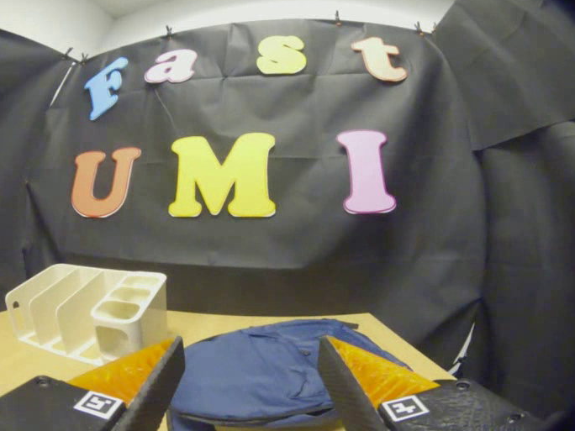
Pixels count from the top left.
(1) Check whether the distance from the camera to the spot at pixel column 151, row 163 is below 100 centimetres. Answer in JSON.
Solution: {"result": true}
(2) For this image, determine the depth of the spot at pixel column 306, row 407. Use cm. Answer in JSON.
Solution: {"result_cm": 25.5}
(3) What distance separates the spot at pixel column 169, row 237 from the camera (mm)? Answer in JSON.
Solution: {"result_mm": 819}
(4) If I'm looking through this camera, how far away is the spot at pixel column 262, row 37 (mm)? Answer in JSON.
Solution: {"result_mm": 895}
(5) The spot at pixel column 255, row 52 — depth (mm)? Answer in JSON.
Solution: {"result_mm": 892}
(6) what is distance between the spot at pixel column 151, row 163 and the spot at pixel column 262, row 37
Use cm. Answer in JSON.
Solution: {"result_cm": 72.5}
